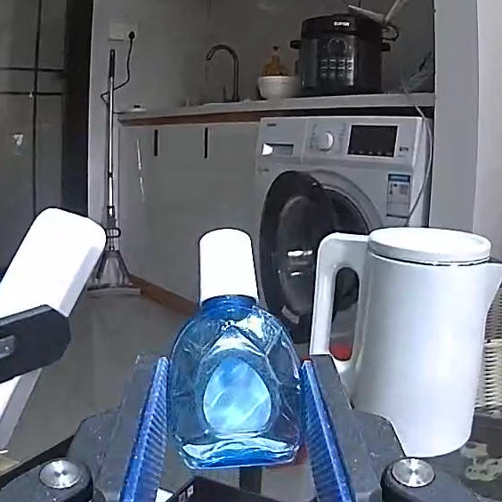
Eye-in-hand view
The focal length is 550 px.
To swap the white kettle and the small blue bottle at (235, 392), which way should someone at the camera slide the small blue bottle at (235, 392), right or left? Right.
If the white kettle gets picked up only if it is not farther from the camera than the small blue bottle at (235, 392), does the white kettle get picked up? No.
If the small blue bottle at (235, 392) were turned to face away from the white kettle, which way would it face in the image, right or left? Left.
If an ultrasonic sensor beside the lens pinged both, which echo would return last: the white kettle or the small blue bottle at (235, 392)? The white kettle.
